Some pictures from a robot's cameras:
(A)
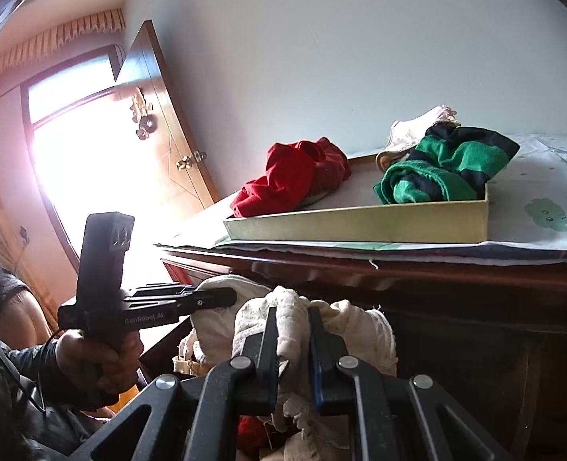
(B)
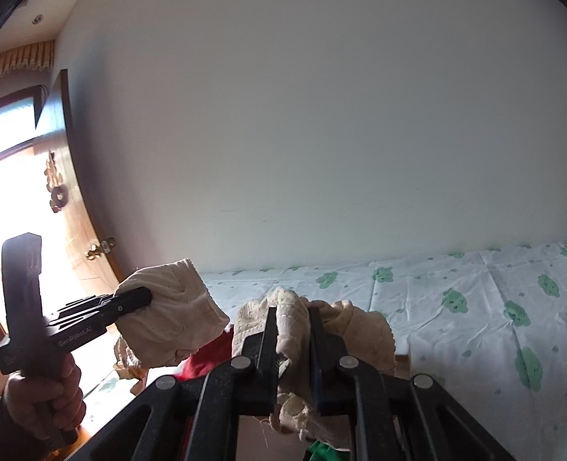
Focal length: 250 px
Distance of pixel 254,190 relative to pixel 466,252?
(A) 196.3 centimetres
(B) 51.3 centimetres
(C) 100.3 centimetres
(B) 51.3 centimetres
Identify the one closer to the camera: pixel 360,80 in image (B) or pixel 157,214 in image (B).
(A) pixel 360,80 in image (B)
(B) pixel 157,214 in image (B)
(A) pixel 360,80 in image (B)
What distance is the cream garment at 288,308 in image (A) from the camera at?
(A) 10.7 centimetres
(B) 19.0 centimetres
(A) 10.7 centimetres
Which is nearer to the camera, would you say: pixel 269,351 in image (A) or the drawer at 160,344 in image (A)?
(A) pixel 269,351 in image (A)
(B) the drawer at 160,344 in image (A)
(A) pixel 269,351 in image (A)
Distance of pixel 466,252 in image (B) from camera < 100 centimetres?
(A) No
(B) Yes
(B) Yes
